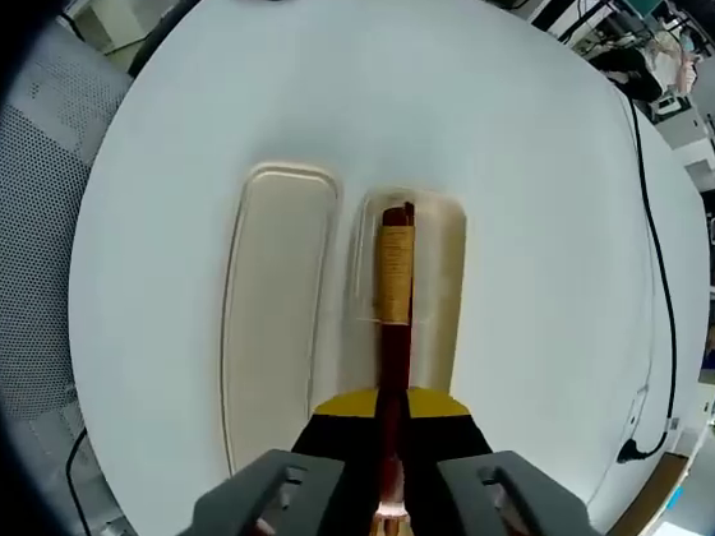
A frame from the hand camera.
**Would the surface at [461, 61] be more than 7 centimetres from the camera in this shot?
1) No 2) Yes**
2

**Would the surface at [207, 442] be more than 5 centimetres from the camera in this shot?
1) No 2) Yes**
2

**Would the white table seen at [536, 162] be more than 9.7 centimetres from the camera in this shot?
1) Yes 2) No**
1

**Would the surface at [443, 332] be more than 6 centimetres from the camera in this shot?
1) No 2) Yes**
2

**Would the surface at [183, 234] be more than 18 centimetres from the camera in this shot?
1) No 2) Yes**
1

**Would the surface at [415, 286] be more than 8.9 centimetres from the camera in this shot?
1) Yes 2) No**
1

